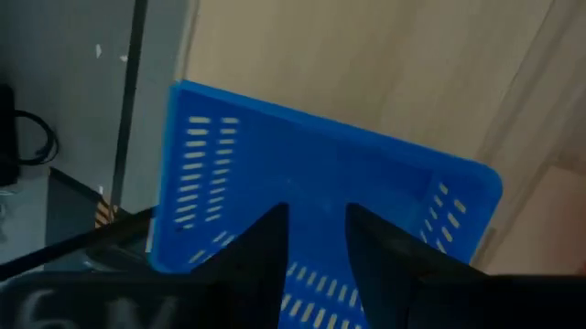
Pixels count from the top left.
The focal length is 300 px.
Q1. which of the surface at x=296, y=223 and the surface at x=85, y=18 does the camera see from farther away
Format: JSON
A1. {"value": "surface at x=85, y=18"}

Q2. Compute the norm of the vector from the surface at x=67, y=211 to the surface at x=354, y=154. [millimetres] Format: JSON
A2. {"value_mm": 1577}

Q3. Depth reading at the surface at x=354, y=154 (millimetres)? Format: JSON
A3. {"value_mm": 204}

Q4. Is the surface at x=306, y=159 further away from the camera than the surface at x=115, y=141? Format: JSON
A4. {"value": false}

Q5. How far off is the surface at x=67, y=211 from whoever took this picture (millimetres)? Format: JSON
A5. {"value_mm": 1335}

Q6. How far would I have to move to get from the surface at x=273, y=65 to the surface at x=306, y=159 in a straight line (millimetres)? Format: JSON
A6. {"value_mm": 76}

